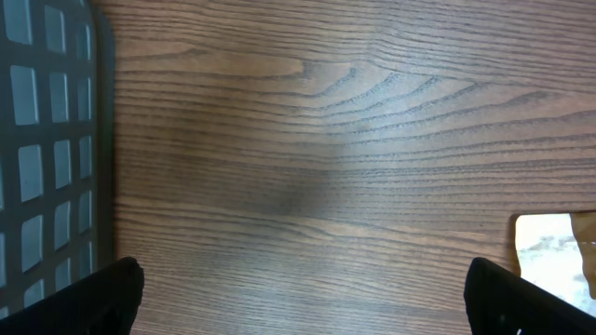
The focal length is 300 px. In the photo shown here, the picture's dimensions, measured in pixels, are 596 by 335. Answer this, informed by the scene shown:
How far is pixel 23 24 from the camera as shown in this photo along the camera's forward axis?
0.437 ft

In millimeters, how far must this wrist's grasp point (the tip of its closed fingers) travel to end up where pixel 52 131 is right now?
151

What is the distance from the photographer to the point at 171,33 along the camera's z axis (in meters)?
0.227

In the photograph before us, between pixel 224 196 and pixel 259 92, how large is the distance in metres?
0.088

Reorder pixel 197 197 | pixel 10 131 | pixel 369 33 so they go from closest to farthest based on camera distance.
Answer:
1. pixel 10 131
2. pixel 369 33
3. pixel 197 197

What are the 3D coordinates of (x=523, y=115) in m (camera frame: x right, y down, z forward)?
(0.176, -0.041, 0.235)

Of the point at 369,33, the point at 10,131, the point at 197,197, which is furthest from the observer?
the point at 197,197

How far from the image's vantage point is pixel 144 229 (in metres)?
0.253

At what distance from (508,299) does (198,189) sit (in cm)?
22.1

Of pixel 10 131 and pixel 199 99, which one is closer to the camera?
pixel 10 131

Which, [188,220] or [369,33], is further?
[188,220]

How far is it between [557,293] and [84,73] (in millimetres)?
401

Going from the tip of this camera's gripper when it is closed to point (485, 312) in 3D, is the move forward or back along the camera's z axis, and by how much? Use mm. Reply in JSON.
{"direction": "back", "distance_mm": 18}

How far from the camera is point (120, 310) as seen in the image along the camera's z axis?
84mm

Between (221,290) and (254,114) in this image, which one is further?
(221,290)

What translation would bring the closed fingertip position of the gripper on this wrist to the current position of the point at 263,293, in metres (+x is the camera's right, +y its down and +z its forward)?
(-0.031, 0.075, 0.168)

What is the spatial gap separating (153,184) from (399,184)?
20.1 cm

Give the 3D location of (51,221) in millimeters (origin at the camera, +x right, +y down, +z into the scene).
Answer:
(-134, 28, 161)

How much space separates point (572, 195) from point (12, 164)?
0.370 meters

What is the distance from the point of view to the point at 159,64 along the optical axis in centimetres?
23.1

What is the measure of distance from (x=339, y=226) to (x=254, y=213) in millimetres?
71

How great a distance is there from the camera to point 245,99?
23.5cm

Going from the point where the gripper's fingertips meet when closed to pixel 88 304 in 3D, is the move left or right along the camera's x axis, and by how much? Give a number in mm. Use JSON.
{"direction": "left", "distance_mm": 49}

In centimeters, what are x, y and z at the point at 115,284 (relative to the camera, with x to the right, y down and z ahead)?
(-5.0, 3.1, 8.1)

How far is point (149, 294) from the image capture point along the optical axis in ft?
0.864

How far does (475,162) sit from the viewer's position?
0.794ft

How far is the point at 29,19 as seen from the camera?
136mm
